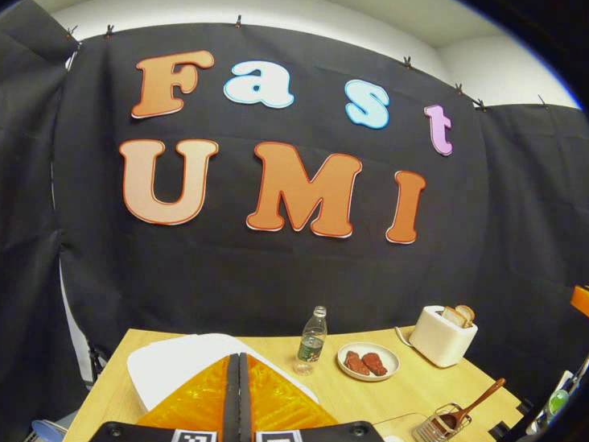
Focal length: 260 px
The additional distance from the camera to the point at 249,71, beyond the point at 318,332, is 16.7 cm.
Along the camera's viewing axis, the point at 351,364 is 62.4 cm out.
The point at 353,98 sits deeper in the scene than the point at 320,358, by 17.1 cm.
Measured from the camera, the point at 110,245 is 75.5 cm away.
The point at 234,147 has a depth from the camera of 77.6 cm.
